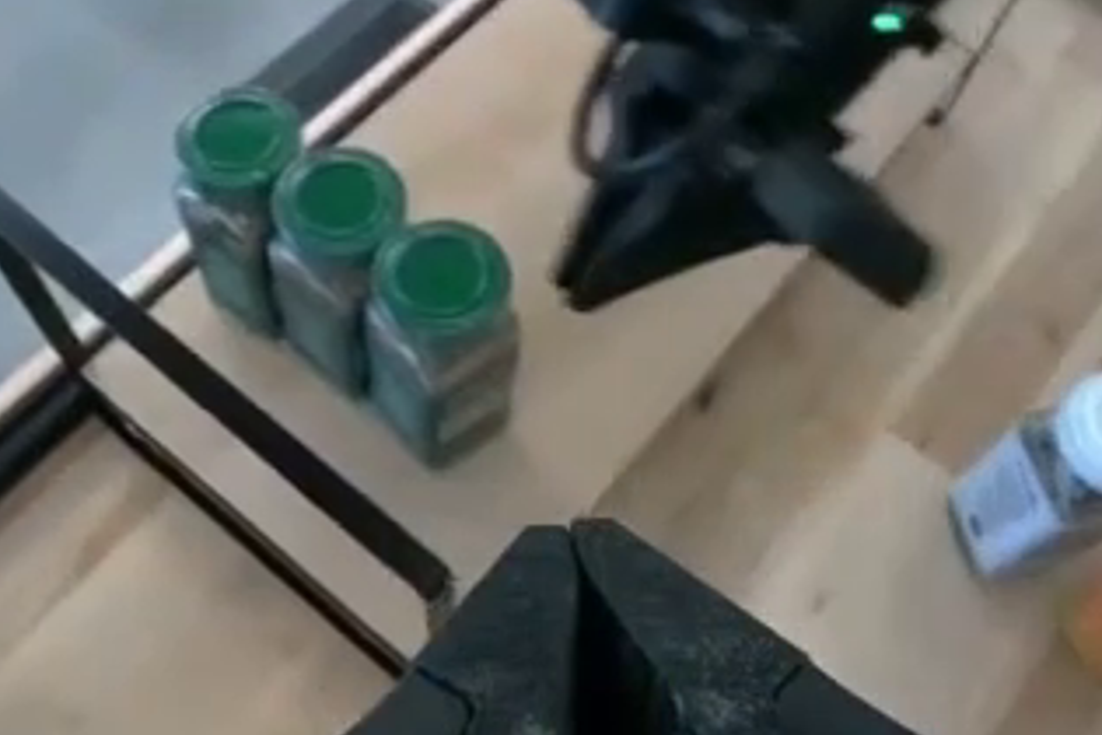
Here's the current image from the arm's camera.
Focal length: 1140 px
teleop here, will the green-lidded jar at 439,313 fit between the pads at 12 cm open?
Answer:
yes
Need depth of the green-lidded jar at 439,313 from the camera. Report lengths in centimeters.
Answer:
approximately 35.3 cm
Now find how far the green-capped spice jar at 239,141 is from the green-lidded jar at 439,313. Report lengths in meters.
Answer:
approximately 0.097 m
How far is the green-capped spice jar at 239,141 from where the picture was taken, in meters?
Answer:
approximately 0.386 m
